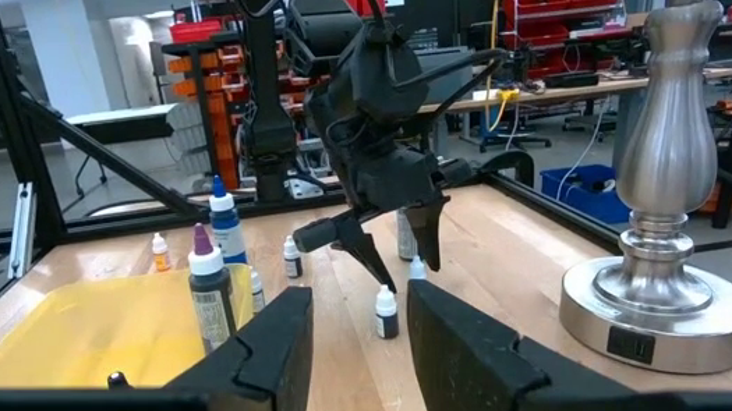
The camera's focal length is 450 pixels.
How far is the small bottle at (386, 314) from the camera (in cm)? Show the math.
Actual span ≈ 4.6 cm
Edge pixels: (385, 284), (388, 337)
Apparent span = √((388 − 385)² + (337 − 284)²) = 53 px
Distance from the camera = focal length × actual span ÷ apparent span = 450 × 4.6 ÷ 53 = 39.1 cm
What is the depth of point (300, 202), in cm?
75.6
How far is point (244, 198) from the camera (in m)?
0.787
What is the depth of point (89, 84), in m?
4.210
